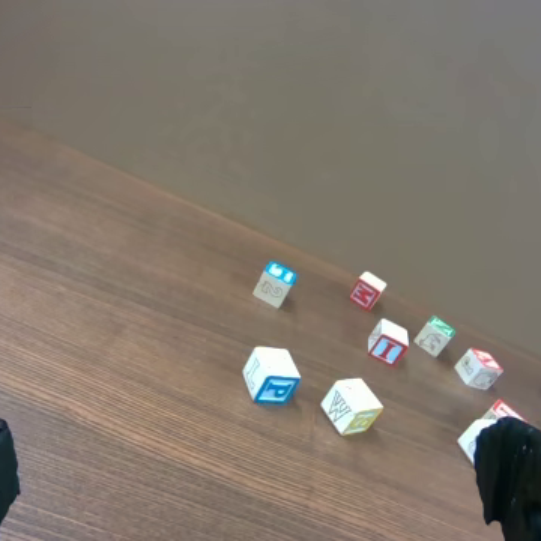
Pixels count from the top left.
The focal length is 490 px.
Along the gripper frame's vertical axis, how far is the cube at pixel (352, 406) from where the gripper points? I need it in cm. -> down: 17.9 centimeters
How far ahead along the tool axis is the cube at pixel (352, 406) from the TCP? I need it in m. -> 0.213 meters
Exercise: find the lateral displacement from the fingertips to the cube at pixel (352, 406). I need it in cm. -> right: 7.2 centimeters
